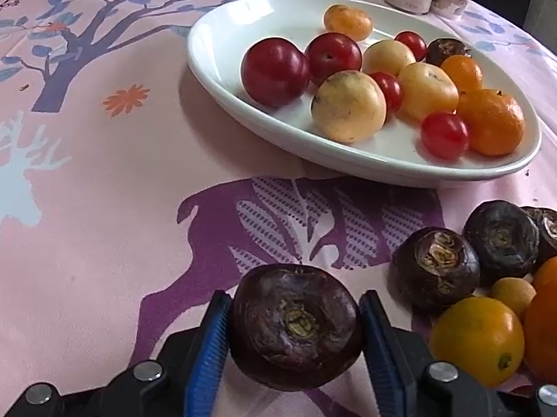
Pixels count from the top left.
Based on this photo, what's the distance between the white plate at (233, 27) and the dark purple fruit at (294, 336)? 9.6 inches
Which is nearest the camera out of the orange at (480, 334) and the white plate at (233, 27)? The orange
0.8 inches of clearance, enough for the dark purple fruit at (294, 336)? Nope
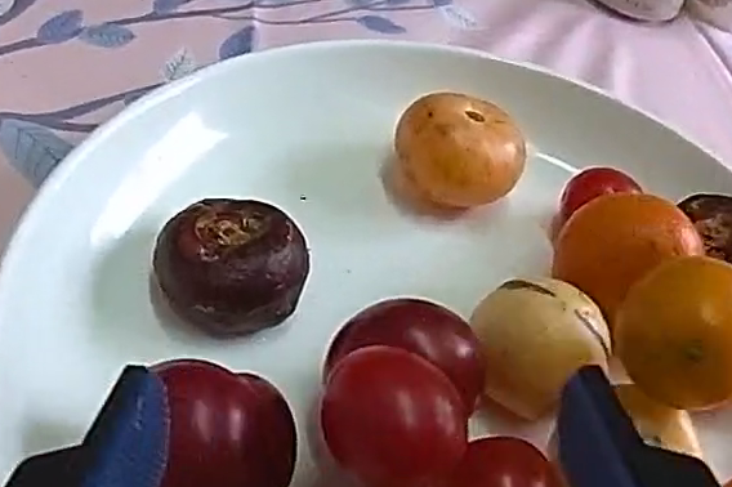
Based on this photo, what's the distance between the red tomato at (389, 410) and the yellow-orange tomato at (462, 155)? 4.5 inches
Which is nearest the camera out of the red tomato at (389, 410) and the yellow-orange tomato at (462, 155)? The red tomato
3 inches of clearance, enough for the red tomato at (389, 410)? Yep
